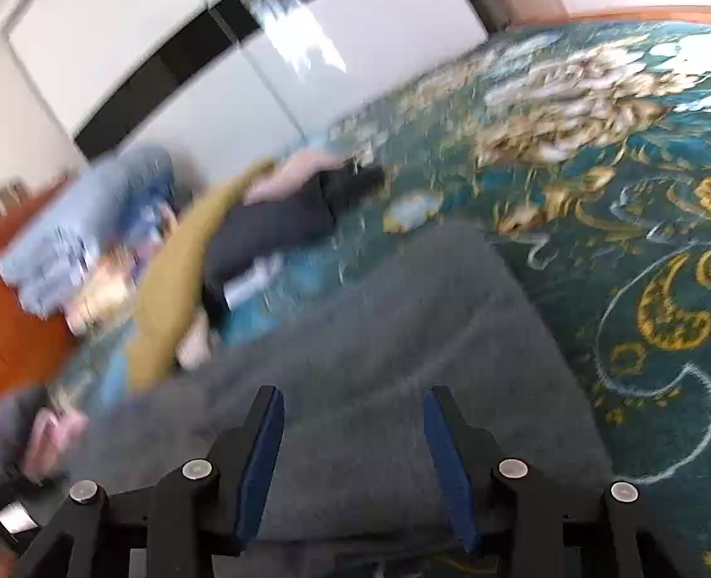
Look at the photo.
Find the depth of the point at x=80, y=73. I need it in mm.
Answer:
1425mm
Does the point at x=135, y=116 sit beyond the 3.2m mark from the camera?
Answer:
no
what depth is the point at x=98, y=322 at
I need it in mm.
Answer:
1086mm
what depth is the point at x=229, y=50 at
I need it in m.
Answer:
1.51m
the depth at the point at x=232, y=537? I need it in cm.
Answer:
6cm
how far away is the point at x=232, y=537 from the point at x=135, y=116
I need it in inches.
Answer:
83in
